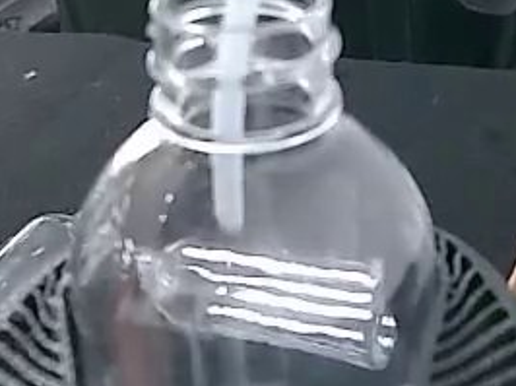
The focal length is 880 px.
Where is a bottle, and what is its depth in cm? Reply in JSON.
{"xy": [255, 353], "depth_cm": 10.0}
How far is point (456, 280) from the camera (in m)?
0.112
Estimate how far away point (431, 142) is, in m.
0.411
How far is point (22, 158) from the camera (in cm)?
42.4
